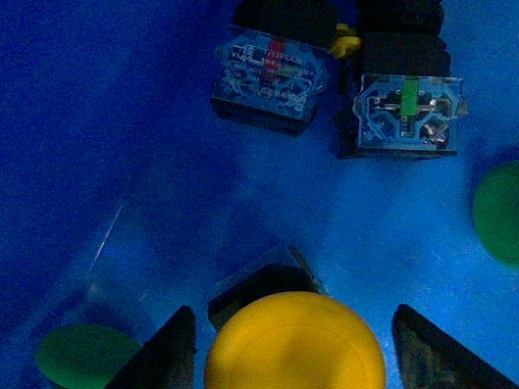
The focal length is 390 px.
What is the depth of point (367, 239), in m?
0.155
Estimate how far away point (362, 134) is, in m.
0.127
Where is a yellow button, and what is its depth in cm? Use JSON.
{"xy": [294, 374], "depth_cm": 7.7}
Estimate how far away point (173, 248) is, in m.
0.149
